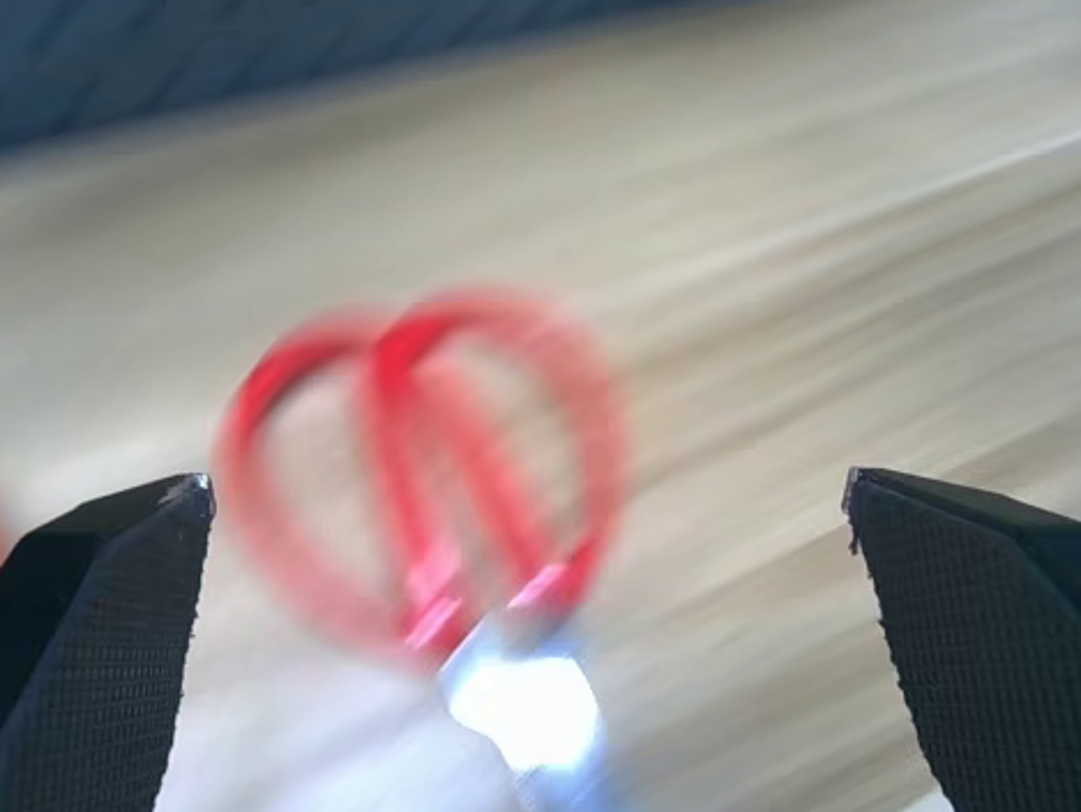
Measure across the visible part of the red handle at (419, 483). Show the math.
Actual span ≈ 9.1 cm
Edges: (236, 518), (619, 446)
Span in the image = √((619 − 236)² + (518 − 446)²) = 390 px
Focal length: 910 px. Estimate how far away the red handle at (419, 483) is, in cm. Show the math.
Depth = focal length × actual span / span in the image = 910 × 9.1 / 390 = 21.2 cm
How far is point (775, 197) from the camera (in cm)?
26.2
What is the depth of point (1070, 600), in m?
0.069
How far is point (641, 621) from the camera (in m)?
0.197
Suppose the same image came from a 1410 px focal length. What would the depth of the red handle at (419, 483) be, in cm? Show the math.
Depth = focal length × actual span / span in the image = 1410 × 9.1 / 390 = 32.9 cm
